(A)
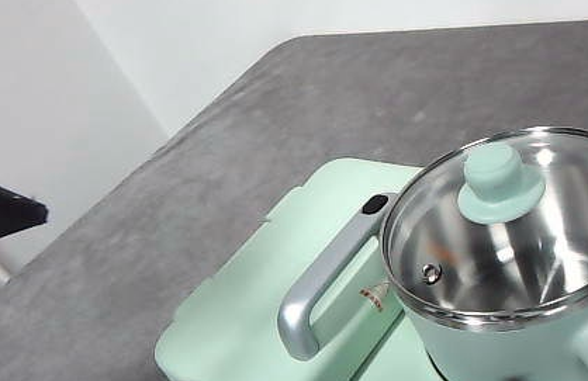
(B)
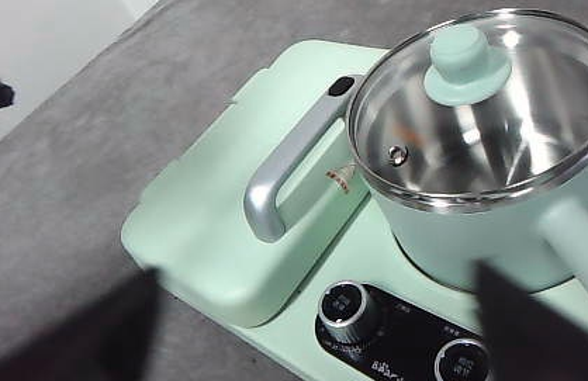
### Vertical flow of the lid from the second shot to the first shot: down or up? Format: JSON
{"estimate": "down"}

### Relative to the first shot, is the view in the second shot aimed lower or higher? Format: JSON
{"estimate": "lower"}

